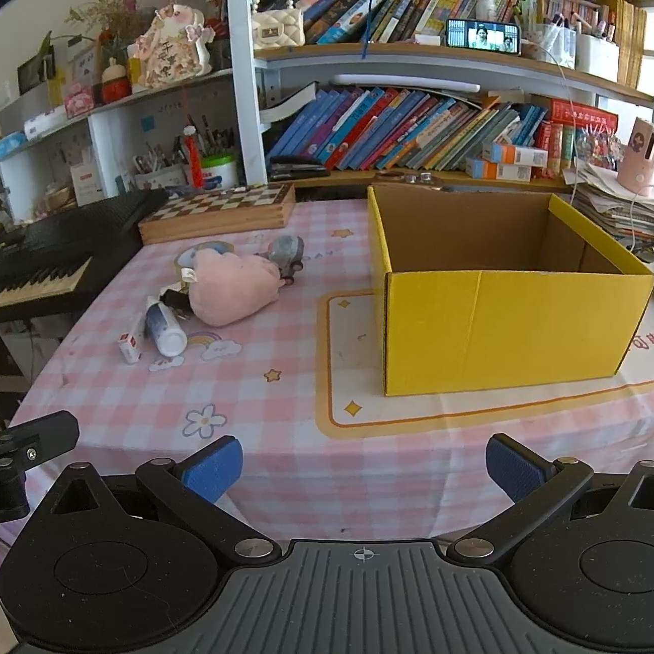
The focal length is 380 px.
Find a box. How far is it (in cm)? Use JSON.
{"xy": [516, 292], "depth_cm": 25.2}
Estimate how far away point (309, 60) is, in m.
0.631
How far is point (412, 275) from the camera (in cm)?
24.1
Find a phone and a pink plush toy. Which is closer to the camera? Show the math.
Phone: pixel (477, 34), depth ≈ 53.3 cm
Pink plush toy: pixel (234, 287), depth ≈ 36.6 cm
Depths: 36.6 < 53.3
Answer: pink plush toy
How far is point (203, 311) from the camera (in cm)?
36.7
